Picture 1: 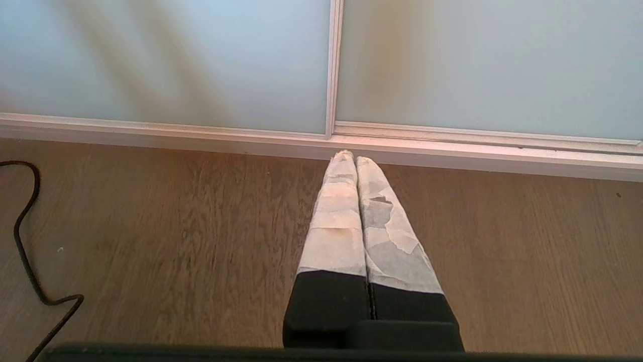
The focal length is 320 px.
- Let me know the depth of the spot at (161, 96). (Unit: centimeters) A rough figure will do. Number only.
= 66
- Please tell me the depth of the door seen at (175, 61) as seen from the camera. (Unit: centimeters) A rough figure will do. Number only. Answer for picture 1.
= 57
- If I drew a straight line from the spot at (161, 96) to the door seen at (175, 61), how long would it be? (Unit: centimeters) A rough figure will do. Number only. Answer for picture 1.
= 12
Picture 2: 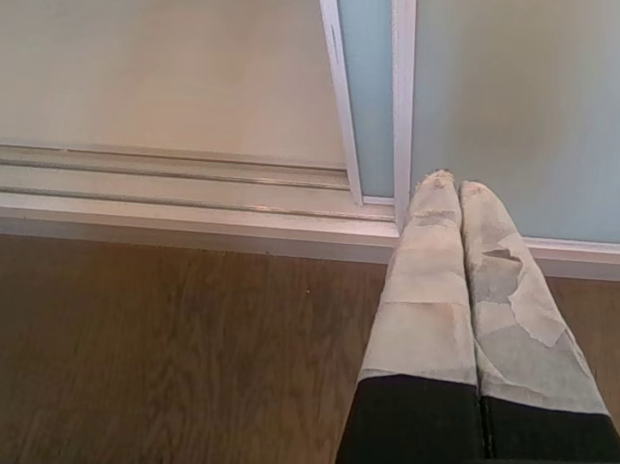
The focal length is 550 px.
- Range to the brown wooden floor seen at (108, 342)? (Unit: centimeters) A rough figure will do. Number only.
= 75
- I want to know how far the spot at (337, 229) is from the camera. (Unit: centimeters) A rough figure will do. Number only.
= 70
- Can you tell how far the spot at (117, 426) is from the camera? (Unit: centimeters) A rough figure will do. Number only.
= 70
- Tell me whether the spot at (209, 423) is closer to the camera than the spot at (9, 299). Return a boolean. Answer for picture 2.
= true
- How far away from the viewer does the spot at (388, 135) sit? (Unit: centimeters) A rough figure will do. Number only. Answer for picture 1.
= 72
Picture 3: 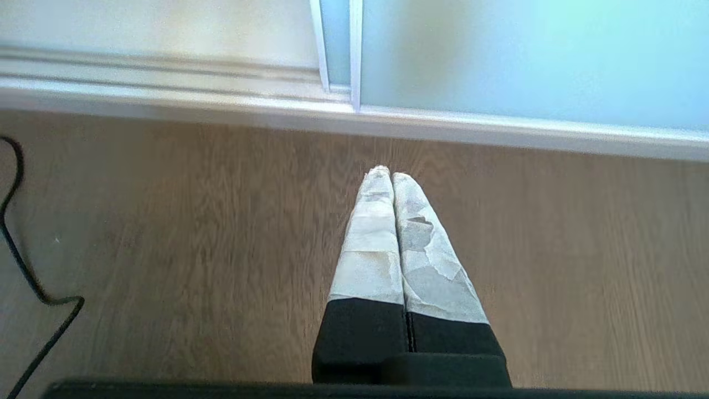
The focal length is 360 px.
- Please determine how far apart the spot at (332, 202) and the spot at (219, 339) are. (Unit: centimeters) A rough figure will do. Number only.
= 32
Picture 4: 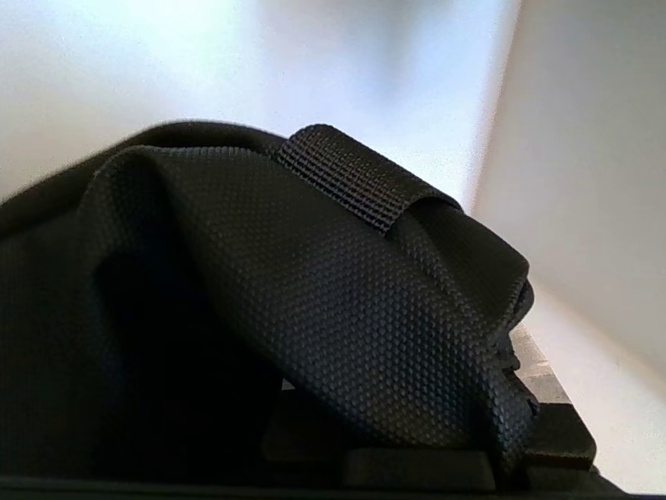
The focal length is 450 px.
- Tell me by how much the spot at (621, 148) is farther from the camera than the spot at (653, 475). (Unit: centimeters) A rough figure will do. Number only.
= 10
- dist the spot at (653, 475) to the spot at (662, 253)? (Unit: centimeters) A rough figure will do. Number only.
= 25
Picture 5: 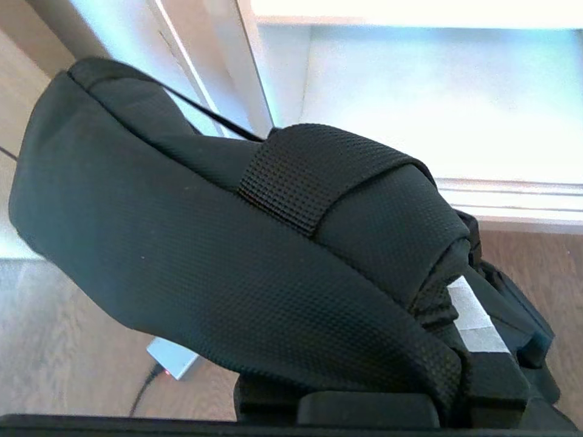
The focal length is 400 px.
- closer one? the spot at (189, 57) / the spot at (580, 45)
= spot at (189, 57)
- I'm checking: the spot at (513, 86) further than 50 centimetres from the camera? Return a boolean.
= true
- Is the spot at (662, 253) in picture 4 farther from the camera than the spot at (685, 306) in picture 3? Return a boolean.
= false
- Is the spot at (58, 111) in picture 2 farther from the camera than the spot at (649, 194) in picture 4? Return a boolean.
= true
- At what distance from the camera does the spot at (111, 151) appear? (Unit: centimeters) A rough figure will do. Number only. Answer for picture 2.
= 79
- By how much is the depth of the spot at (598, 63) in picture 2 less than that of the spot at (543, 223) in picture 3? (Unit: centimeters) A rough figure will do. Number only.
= 31
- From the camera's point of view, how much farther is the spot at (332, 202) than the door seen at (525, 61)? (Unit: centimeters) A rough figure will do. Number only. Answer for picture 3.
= 17
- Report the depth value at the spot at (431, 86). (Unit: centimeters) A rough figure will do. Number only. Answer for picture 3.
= 59
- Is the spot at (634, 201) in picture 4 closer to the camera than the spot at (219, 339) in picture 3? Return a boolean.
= true
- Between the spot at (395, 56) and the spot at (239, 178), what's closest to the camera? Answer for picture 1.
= spot at (395, 56)
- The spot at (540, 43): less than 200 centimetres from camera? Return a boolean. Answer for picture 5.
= true
